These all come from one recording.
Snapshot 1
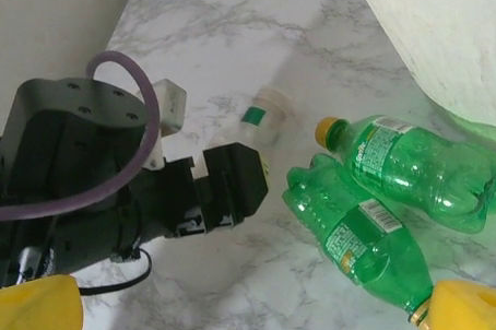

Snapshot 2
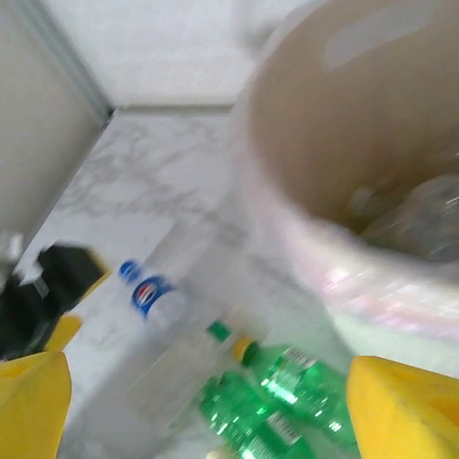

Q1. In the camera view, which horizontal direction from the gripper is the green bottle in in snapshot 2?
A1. right

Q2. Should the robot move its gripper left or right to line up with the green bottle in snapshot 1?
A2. right

